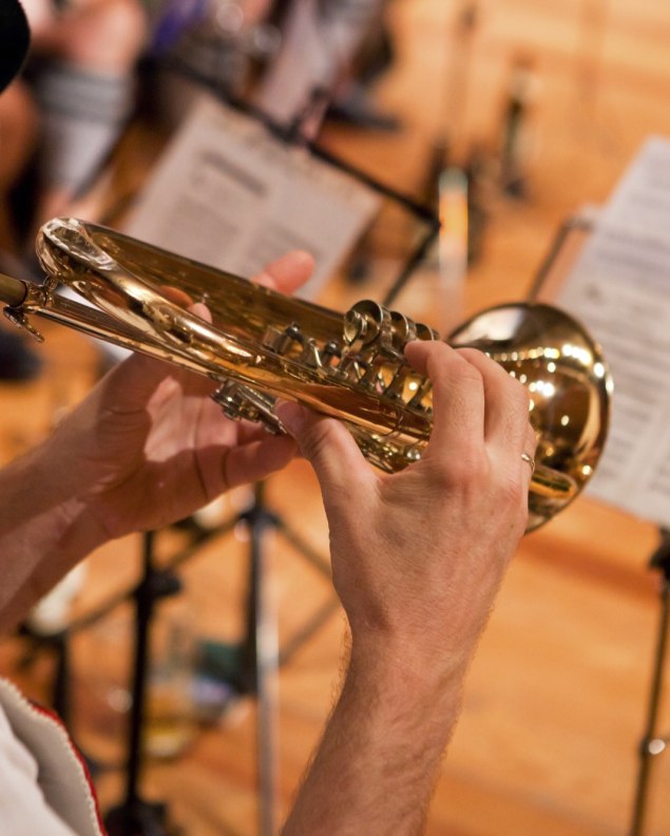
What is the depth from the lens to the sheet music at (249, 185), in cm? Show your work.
Edge pixels: (160, 159), (342, 261)
Real span across the line of sight ≈ 13.5 cm
Span in the image = sqrt((342 - 160)^2 + (261 - 159)^2) = 209 px
Focal length ≈ 3330 px
Distance = focal length * real span / span in the image = 3330 * 13.5 / 209 = 215.1 cm
